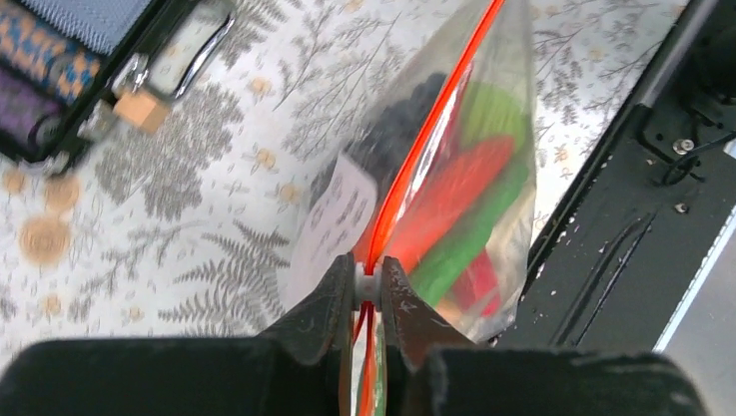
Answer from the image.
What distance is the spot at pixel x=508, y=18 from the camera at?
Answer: 37.1cm
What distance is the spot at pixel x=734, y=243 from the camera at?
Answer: 37.0cm
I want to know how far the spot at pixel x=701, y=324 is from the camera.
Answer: 36.3cm
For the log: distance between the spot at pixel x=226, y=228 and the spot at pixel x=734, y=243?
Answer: 44.0cm
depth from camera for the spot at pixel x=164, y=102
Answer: 34.6cm
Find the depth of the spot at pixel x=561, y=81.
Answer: 37.5cm
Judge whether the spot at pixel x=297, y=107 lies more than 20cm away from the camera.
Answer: yes
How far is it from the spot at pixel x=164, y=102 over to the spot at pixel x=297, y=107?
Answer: 10.6cm
